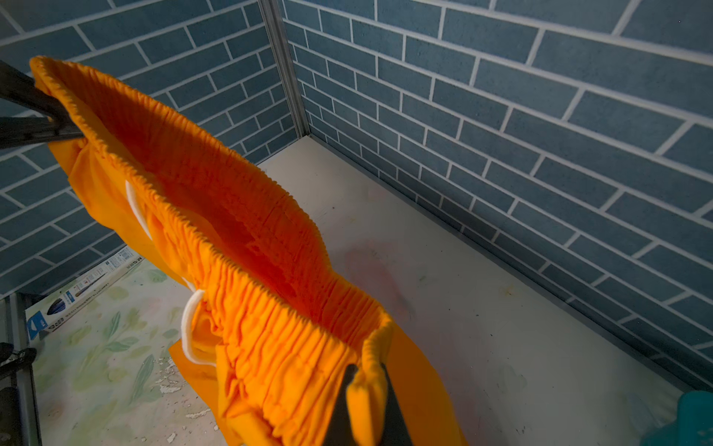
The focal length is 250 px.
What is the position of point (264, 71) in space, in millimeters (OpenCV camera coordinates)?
(-248, -380, 637)

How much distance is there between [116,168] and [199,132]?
0.069 metres

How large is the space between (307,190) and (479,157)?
0.399 metres

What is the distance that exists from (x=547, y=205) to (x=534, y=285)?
15.8 centimetres

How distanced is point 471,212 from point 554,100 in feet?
0.755

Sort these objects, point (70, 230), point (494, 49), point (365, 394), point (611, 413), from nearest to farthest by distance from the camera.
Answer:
point (365, 394) < point (494, 49) < point (611, 413) < point (70, 230)

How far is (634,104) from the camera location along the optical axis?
25.3cm

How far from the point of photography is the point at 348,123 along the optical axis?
631 mm

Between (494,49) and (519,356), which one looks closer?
(494,49)

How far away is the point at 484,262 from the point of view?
19.47 inches

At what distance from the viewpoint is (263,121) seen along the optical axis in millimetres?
706

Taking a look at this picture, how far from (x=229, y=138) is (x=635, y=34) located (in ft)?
2.425

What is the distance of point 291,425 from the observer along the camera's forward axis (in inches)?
3.73

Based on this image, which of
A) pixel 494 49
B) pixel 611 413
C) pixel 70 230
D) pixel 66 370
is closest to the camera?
pixel 494 49

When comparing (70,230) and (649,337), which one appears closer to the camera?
(649,337)

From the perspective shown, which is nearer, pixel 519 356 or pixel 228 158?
pixel 228 158

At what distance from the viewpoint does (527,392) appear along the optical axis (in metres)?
0.372

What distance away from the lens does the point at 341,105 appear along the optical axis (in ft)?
1.990

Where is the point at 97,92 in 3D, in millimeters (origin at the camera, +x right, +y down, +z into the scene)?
(-170, -84, 162)

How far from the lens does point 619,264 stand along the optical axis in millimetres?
349

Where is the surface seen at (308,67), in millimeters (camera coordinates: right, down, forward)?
(-129, -376, 611)

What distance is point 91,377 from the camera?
419 mm

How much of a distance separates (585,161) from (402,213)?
0.327 metres
